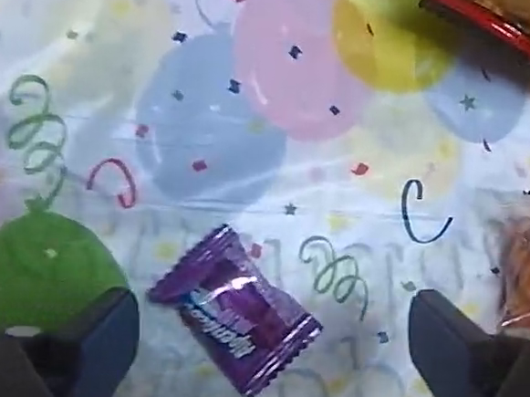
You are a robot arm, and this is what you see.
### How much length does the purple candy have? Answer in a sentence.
It's 4 cm long.

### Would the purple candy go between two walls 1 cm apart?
no

